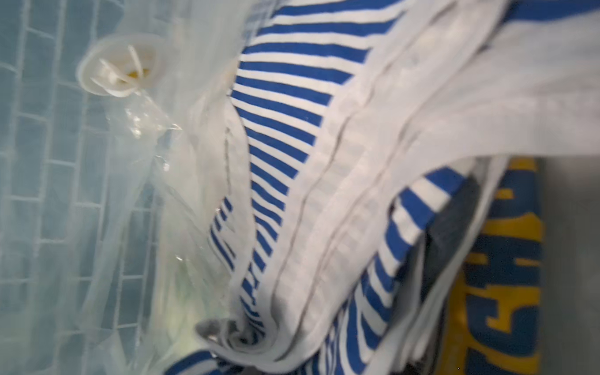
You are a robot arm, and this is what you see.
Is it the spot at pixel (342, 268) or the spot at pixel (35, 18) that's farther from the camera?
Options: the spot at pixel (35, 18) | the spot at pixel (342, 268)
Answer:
the spot at pixel (35, 18)
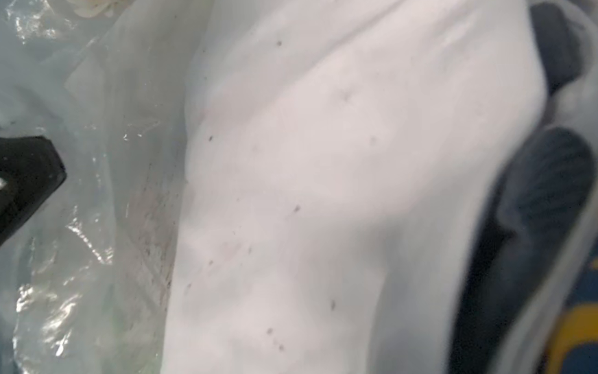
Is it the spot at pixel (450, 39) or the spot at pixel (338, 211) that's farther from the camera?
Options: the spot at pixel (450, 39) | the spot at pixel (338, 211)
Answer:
the spot at pixel (338, 211)
